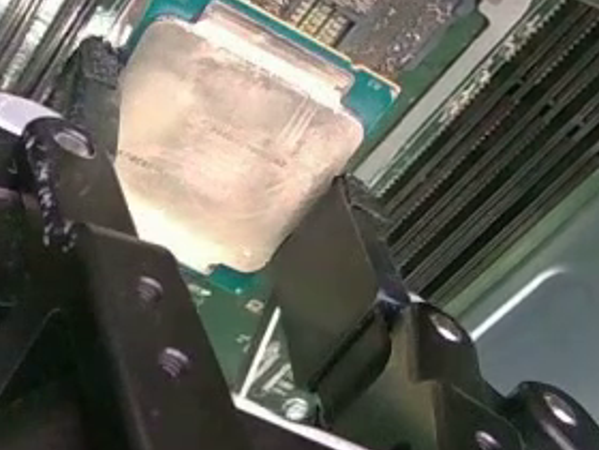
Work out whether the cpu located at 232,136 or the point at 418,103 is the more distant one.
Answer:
the point at 418,103
